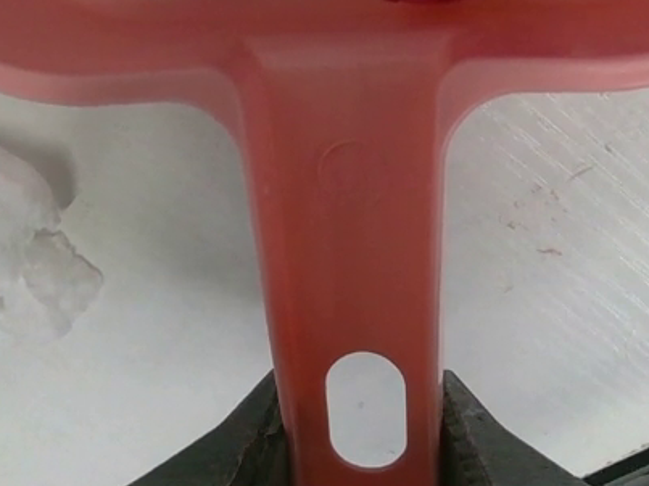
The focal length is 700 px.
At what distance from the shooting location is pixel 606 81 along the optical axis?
0.09 m

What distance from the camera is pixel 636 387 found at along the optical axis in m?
0.16

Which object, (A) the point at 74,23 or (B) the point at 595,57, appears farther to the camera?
(A) the point at 74,23

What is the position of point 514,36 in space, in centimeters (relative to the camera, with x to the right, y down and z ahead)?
(2.6, -2.8, 9.5)

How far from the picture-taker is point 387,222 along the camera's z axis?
0.10m

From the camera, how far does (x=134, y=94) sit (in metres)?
0.10

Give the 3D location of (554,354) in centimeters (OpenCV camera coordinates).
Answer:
(5.5, 2.6, 16.0)

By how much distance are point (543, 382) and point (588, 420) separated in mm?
19

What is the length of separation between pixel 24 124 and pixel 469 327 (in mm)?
103

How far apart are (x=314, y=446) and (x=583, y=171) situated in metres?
0.07

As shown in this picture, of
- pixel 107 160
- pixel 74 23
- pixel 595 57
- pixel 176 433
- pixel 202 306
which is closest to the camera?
pixel 595 57

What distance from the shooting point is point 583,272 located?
0.14 metres

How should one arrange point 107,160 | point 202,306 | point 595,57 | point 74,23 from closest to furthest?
point 595,57 < point 74,23 < point 107,160 < point 202,306

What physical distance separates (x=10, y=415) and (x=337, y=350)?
5.77 inches

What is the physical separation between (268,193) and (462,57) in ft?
0.10

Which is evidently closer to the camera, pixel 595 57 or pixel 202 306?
pixel 595 57

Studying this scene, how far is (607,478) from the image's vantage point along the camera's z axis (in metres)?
0.19

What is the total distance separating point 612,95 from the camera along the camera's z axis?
0.395ft

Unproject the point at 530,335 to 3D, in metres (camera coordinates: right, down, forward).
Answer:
(0.048, 0.021, 0.158)

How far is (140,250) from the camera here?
0.530 ft

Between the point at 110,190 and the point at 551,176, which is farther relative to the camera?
the point at 110,190

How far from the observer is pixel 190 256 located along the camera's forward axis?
0.16 metres

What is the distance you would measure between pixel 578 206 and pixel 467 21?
5.2cm
